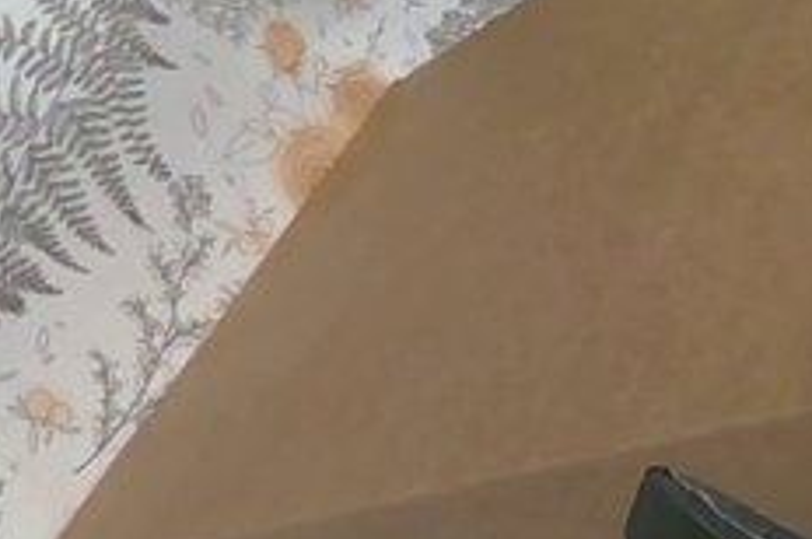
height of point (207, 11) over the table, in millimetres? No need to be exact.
Around 0 mm.
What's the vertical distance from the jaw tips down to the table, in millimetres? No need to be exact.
Around 286 mm.
